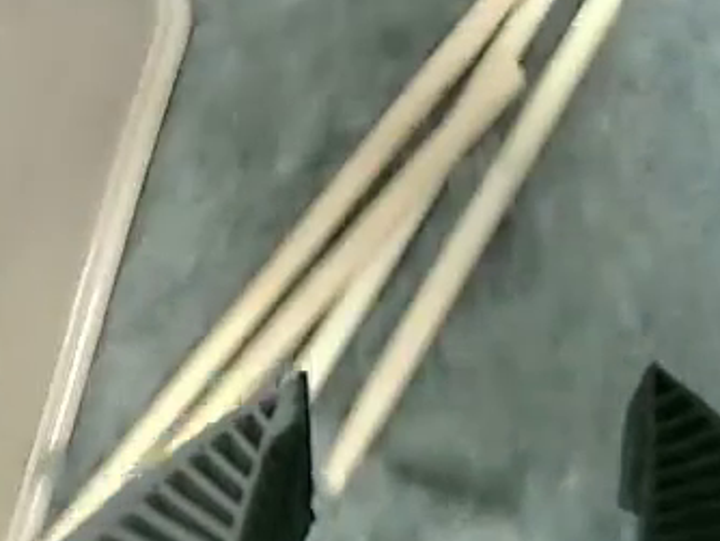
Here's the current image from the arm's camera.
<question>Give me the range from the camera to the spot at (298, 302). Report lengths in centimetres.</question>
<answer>It's about 17.3 centimetres away.</answer>
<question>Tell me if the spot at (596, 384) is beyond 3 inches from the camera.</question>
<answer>Yes.</answer>
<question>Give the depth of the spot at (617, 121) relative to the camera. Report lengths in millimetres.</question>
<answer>Approximately 156 millimetres.</answer>
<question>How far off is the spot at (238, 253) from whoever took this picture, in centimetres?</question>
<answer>About 17.5 centimetres.</answer>
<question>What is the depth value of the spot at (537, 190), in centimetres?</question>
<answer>The spot at (537, 190) sits about 16.1 centimetres away.</answer>
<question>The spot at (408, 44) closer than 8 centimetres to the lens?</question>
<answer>No.</answer>
